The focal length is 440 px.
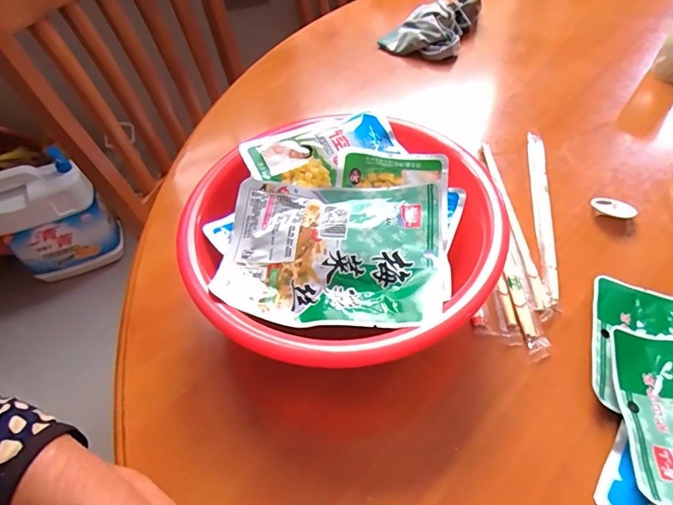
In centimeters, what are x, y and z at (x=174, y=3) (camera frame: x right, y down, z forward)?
(-30.4, -46.8, 82.5)

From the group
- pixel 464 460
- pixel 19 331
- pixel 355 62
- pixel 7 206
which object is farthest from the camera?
pixel 19 331

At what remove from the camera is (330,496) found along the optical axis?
0.27 m

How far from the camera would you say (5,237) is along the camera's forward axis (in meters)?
1.14

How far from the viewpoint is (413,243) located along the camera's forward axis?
29.9 centimetres

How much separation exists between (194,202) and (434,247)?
0.18 m

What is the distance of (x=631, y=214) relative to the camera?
0.39 meters

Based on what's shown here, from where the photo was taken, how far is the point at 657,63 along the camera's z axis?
1.741ft

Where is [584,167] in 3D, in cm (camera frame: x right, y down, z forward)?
(24.9, -8.6, 44.3)

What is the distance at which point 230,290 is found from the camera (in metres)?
0.29

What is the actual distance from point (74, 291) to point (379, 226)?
1.30m

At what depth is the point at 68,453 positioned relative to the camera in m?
0.27

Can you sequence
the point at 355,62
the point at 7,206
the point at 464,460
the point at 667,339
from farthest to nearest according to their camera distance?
the point at 7,206, the point at 355,62, the point at 667,339, the point at 464,460

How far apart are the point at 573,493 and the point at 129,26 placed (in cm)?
94.9

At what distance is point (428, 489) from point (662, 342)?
19.3 cm

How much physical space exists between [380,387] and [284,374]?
0.07 m

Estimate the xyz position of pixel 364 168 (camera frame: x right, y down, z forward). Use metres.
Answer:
(0.023, -0.068, 0.356)

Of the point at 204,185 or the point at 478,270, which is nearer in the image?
the point at 478,270

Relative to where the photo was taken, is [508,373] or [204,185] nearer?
[508,373]

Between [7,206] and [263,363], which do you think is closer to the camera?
[263,363]

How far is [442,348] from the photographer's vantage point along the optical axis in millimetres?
325

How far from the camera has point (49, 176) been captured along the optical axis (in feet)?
3.73
